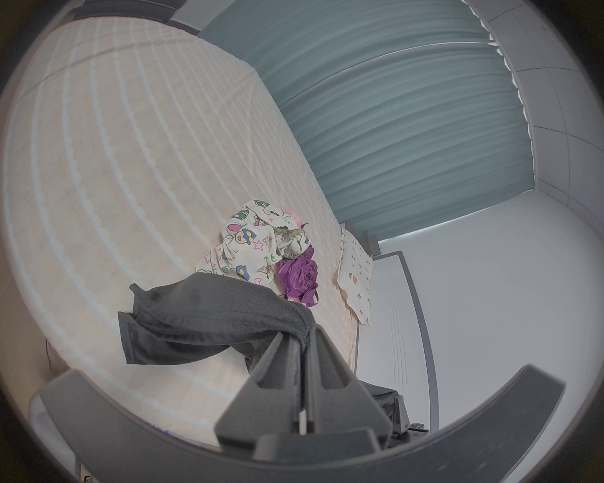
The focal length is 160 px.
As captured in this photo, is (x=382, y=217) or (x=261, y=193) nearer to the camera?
(x=261, y=193)

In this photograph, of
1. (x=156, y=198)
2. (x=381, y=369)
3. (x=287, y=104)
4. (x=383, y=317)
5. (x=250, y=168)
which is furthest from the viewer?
(x=287, y=104)

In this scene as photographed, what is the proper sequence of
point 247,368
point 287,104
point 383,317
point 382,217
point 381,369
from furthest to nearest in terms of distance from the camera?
point 382,217 → point 287,104 → point 383,317 → point 381,369 → point 247,368

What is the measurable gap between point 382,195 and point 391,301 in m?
1.02

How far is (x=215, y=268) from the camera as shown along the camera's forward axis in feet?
0.99

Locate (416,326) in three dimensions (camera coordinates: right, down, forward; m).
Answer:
(0.696, 0.518, 0.795)

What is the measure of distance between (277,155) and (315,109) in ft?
3.06

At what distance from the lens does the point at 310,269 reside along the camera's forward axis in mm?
543

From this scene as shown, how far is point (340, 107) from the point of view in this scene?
3.838ft

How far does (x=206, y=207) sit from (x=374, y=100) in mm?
1583

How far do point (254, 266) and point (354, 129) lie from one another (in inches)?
59.20

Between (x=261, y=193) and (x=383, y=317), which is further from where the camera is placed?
(x=383, y=317)

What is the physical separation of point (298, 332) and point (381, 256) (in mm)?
1598

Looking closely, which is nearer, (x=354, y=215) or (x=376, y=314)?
(x=376, y=314)

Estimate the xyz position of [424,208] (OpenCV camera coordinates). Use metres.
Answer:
(1.271, -0.345, 1.424)

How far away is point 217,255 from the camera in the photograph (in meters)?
0.30

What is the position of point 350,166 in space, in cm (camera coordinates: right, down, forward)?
(47.0, -71.5, 143.5)

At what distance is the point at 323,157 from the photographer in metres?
1.46

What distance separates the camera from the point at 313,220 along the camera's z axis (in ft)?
2.97

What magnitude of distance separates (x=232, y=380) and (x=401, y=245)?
1.72 metres

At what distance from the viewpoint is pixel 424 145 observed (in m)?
1.12

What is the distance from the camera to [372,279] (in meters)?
1.29

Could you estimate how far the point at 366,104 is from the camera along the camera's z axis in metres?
1.09
